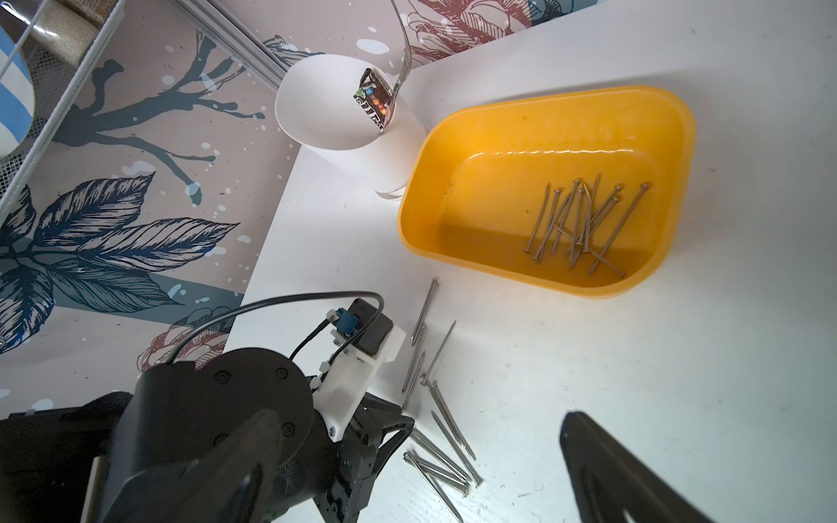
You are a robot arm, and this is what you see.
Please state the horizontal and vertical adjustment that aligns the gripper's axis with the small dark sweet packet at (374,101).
Left by 2.4 inches / up by 3.4 inches
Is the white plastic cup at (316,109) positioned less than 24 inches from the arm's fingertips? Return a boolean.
True
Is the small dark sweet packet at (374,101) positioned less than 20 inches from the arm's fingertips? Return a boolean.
True
